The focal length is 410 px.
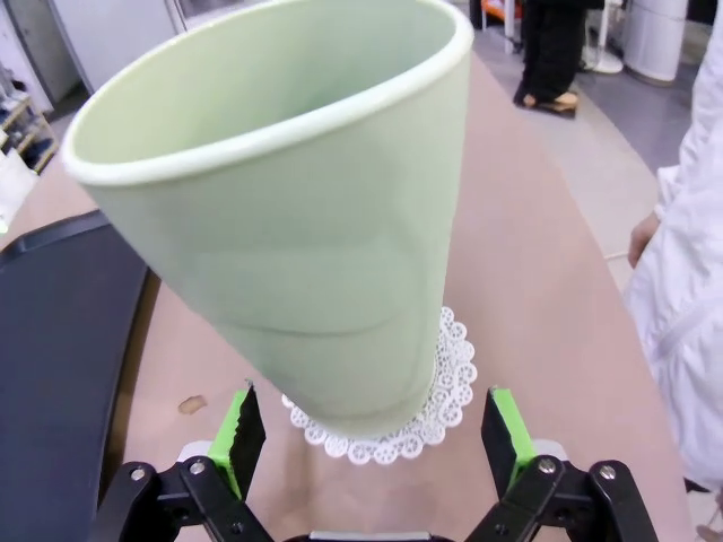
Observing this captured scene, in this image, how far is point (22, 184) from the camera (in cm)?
50.9

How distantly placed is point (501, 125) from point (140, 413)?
332 millimetres

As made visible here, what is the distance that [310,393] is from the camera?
0.401 ft

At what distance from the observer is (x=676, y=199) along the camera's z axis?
0.33m

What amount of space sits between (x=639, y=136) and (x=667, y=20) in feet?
3.04

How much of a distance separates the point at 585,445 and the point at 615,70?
2.73 m

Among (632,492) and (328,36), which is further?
(328,36)

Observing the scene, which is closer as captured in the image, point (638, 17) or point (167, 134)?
point (167, 134)

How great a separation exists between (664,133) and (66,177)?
7.758ft

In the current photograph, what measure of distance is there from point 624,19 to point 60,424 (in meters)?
3.31

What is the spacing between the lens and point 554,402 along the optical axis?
0.564ft

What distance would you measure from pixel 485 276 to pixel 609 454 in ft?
0.38

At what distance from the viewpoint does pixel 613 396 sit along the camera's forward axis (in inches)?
6.57

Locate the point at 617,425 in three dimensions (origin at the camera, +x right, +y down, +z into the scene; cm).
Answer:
(11.9, 6.7, 15.9)

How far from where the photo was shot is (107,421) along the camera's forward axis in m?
0.19

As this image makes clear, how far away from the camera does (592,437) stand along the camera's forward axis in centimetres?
15.8

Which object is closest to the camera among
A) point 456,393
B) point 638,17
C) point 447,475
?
point 447,475

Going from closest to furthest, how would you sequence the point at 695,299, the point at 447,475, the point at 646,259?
1. the point at 447,475
2. the point at 695,299
3. the point at 646,259

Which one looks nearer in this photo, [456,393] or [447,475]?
[447,475]

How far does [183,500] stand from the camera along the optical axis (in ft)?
0.28

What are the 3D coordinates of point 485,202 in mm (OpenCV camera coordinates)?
(79, -53, 256)

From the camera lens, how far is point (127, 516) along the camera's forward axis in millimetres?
69

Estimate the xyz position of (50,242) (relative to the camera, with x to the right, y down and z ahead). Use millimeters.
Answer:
(-305, -40, 314)
